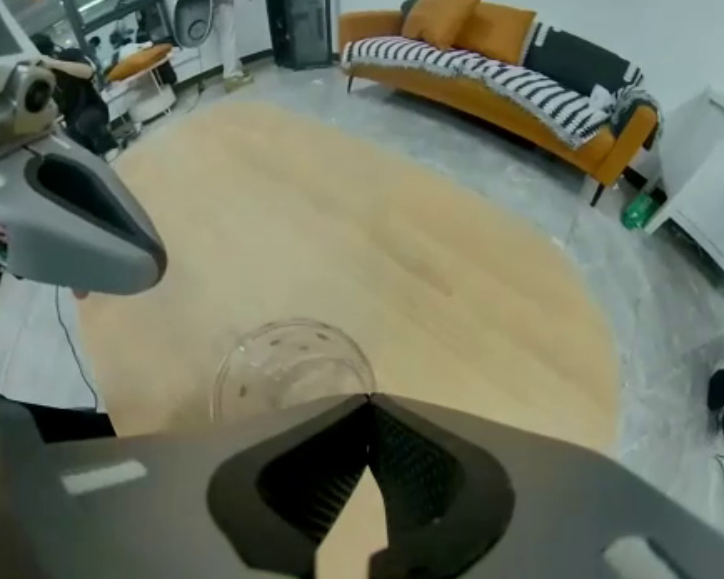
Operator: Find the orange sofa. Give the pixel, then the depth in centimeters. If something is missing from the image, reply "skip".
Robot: x=501, y=109, 88 centimetres
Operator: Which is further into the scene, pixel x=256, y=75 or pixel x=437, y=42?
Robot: Pixel x=256, y=75
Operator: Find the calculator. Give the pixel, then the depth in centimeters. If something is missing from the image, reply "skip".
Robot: skip
